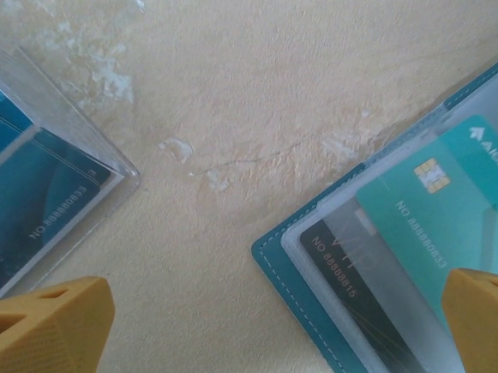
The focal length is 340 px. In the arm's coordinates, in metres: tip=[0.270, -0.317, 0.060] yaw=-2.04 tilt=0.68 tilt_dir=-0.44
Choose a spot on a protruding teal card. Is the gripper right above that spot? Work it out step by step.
Protruding teal card: at (462, 210)
Going straight down, the gripper lands at: (276, 274)
Offset right in the image ≈ 0.069 m
Offset up in the image ≈ 0.024 m
Image right, in the arm's axes = (cos(yaw), sin(yaw)) = (cos(-2.04), sin(-2.04)) = (-0.452, -0.892)
Image up, in the arm's axes = (-sin(yaw), cos(yaw)) = (0.892, -0.452)
Move = offset right × image right + offset up × image up = 0.069 × (-0.452, -0.892) + 0.024 × (0.892, -0.452) = (-0.010, -0.072) m
Target = tip + move = (0.270, -0.317) + (-0.010, -0.072) = (0.260, -0.389) m
Length of the move = √((-0.010)² + (-0.072)²) = 0.073 m
Lined up (within 0.02 m)? 0.073 ≥ 0.02, so no
